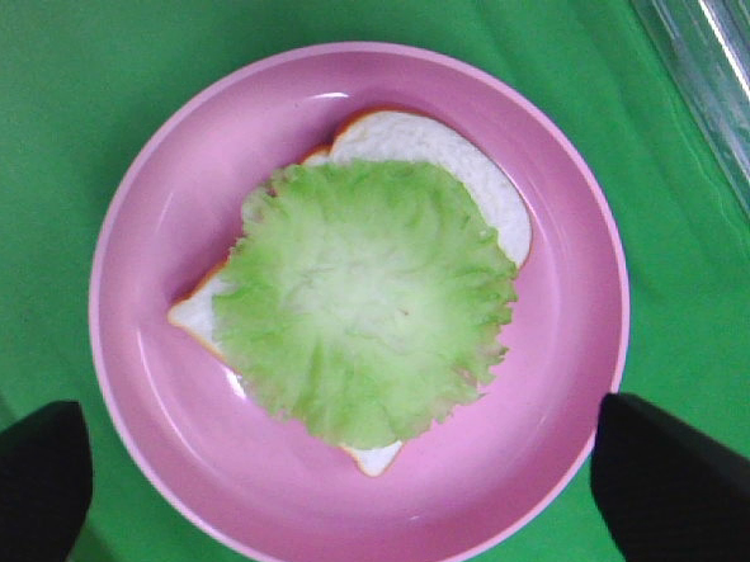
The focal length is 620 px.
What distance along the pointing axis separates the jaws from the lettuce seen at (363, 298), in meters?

About 0.124 meters, forward only.

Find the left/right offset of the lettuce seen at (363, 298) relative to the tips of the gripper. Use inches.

0.4 inches to the right to line up with the lettuce seen at (363, 298).

